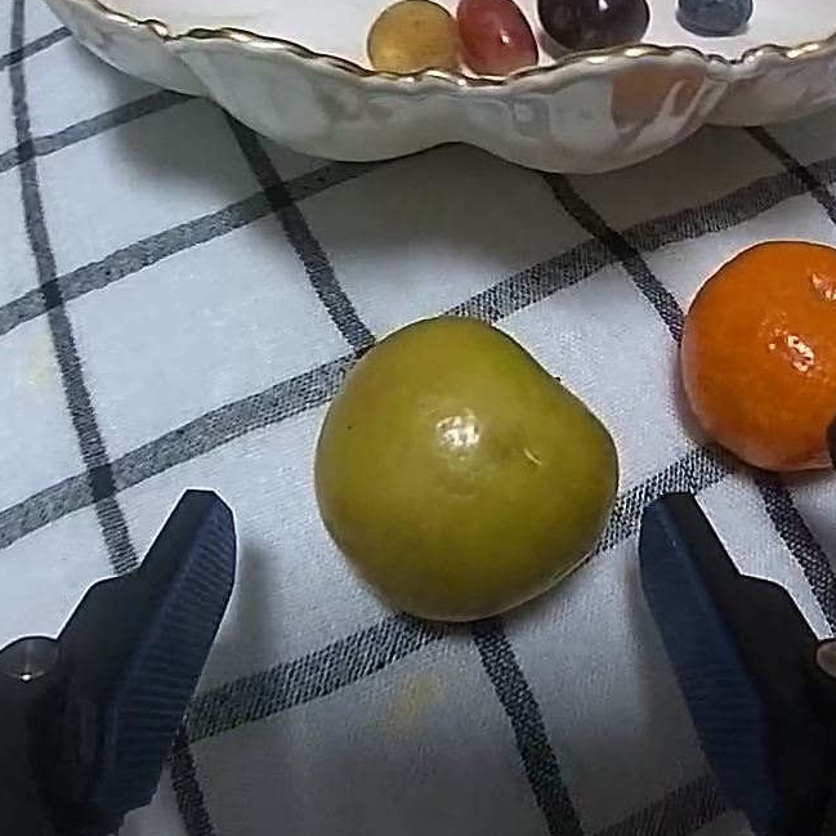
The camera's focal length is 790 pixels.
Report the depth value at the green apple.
10.7 cm
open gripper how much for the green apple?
4.4 cm
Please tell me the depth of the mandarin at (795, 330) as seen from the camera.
12.6 cm
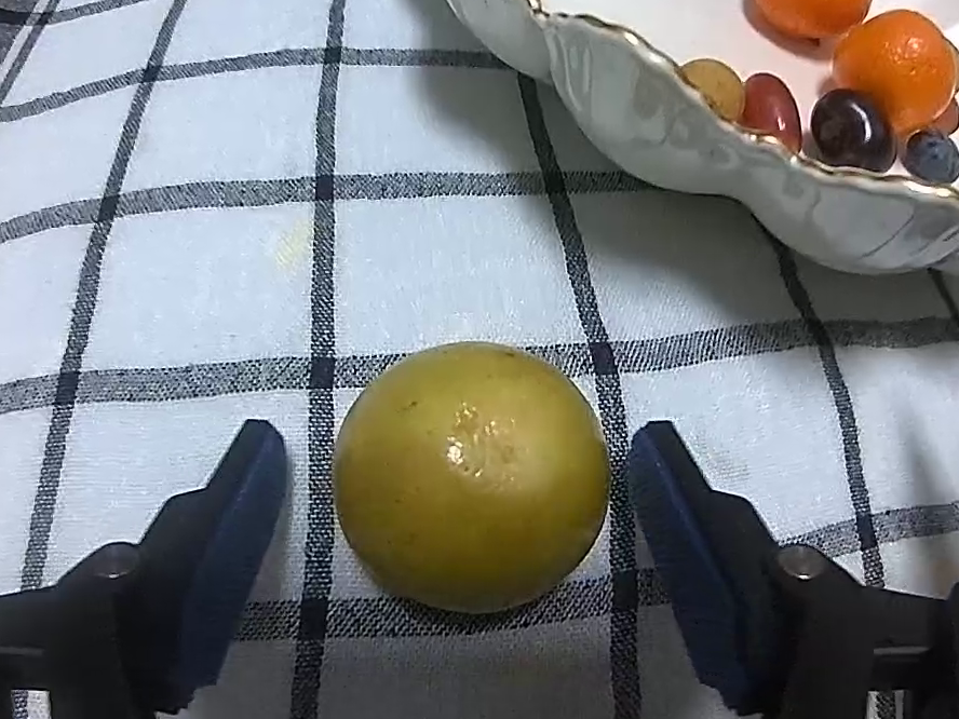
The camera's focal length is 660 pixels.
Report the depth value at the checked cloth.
17.2 cm
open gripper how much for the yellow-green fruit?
4.3 cm
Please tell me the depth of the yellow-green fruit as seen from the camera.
9.2 cm
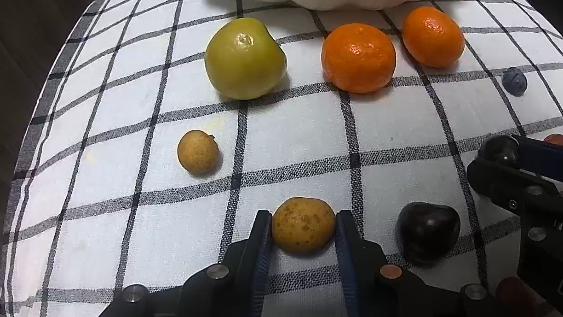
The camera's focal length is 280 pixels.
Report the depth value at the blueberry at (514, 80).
15.9 cm
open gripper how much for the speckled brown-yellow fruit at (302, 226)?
2.5 cm
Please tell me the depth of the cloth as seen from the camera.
13.2 cm
